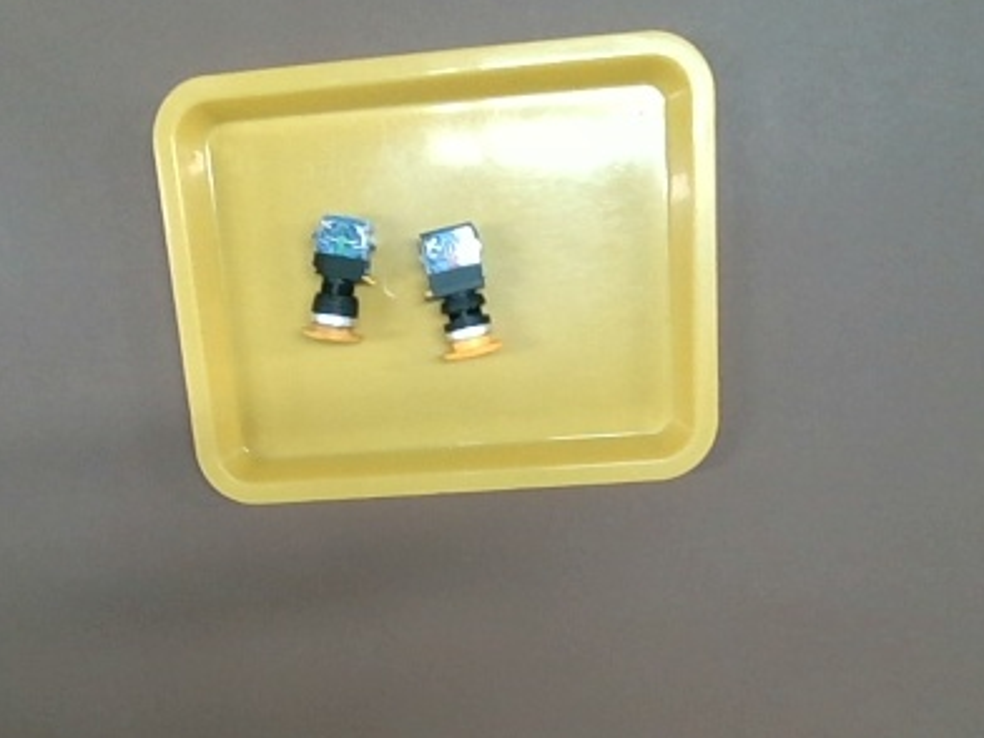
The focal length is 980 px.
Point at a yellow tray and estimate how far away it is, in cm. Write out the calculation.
Pixel: (598, 187)
Edge pixels: (173, 288), (716, 252)
Span in pixels = sqrt((716 - 173)**2 + (288 - 252)**2) = 544 px
Actual span ~ 33.4 cm
Depth = focal length * actual span / span in pixels = 980 * 33.4 / 544 = 60.2 cm
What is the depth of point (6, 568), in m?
0.698
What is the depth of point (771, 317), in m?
0.606
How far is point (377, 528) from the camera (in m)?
0.664
